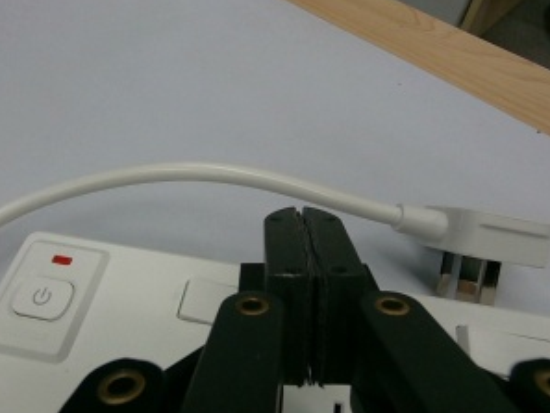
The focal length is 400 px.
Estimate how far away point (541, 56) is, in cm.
129.4
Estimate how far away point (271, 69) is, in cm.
23.9
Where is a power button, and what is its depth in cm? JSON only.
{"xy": [43, 297], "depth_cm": 12.9}
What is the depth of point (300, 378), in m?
0.082
